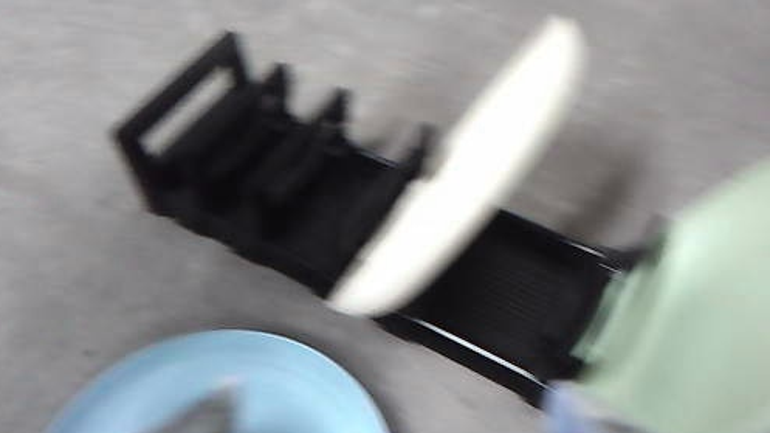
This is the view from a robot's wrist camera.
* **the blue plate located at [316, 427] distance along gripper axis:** 23.0 cm
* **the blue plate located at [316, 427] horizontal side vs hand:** left
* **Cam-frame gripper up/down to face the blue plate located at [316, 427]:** down
